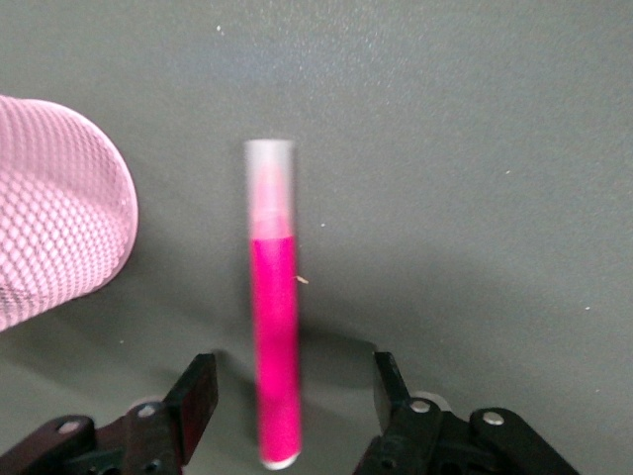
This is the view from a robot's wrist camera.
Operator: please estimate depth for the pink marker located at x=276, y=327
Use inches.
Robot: 5.7 inches
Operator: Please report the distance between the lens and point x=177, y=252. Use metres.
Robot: 0.154 metres
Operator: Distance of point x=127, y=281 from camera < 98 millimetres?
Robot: no
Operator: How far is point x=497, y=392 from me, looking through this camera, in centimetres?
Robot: 15.1 centimetres
